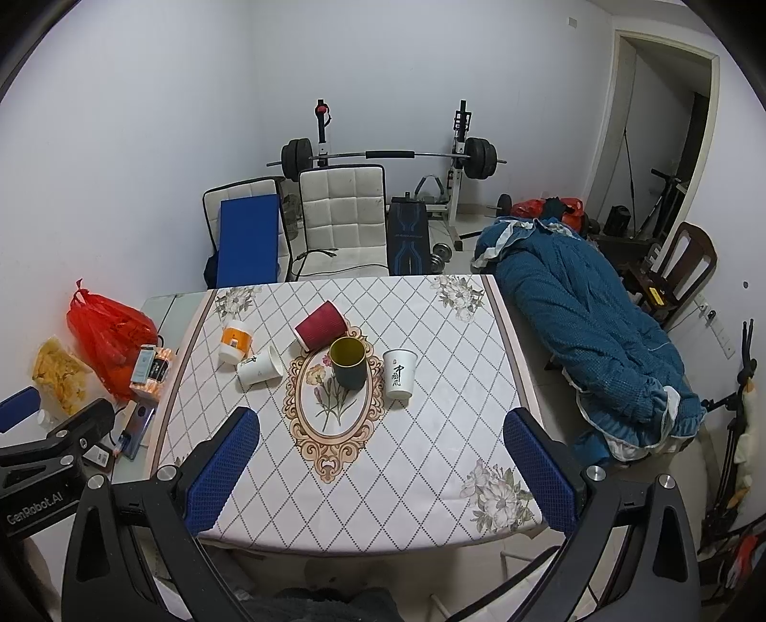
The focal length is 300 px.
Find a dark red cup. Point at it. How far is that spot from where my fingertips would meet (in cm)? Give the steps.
Where the fingertips would meet: at (382, 406), depth ≈ 12.9 cm
Dark red cup: at (323, 327), depth ≈ 64.7 cm
Forward = object depth - fingertip depth = 64.7 - 12.9 = 51.8 cm
Right of the fingertips ≈ -12.7 cm
Down from the fingertips ≈ -3.2 cm
Straight-line distance = √(forward² + right² + down²) = √(51.8² + (-12.7)² + (-3.2)²) = 53.4 cm
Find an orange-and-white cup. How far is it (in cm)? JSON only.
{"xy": [238, 338], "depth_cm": 62.9}
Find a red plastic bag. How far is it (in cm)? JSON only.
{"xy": [126, 325], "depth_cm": 56.6}
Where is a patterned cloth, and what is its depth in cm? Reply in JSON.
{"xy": [623, 366], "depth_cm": 91.5}
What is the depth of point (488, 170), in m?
1.771
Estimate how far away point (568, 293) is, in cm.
130.9
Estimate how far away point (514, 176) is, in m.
2.192
